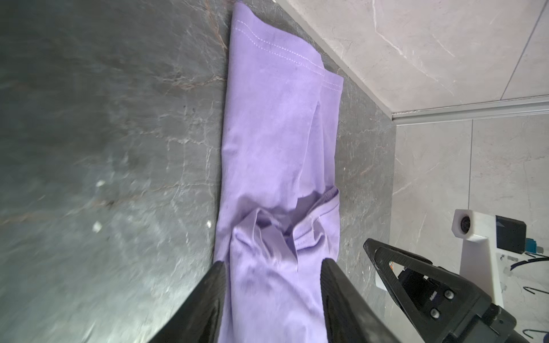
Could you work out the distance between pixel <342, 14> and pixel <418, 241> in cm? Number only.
65.2
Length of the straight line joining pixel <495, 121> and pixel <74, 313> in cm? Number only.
83.2
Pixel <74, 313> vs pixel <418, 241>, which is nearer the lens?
pixel <74, 313>
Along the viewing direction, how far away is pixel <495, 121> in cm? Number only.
51.2
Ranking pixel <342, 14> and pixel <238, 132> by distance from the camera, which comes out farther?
pixel <342, 14>
